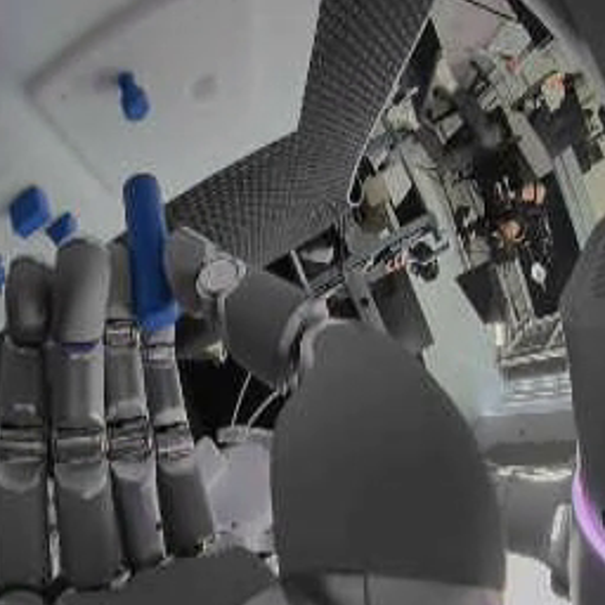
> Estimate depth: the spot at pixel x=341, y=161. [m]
about 0.419 meters
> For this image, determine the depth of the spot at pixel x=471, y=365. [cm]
about 351.0 centimeters
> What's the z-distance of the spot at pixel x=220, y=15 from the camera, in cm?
about 13.6 centimeters
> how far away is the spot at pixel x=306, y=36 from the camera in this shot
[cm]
about 18.8 centimeters
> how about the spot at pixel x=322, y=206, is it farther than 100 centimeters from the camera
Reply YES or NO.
NO
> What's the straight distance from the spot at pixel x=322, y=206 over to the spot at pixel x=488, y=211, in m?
about 2.568 meters
